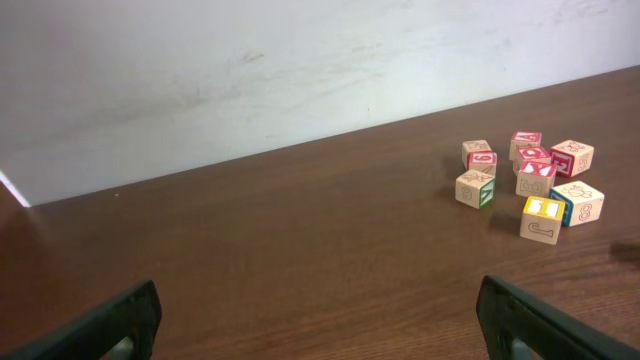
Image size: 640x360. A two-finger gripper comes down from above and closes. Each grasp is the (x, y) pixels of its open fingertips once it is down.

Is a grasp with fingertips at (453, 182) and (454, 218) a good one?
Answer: No

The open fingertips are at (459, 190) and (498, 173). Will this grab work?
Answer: No

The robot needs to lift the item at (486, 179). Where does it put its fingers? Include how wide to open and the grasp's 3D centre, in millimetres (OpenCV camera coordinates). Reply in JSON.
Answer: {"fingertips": [[446, 186], [504, 206]], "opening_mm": 73, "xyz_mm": [181, 18, 383]}

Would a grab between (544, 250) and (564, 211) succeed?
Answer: No

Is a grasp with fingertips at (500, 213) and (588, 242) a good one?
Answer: Yes

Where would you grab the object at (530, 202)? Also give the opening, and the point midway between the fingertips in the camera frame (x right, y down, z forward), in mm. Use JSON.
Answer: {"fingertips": [[509, 220], [573, 232]], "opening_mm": 54, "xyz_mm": [219, 45, 322]}

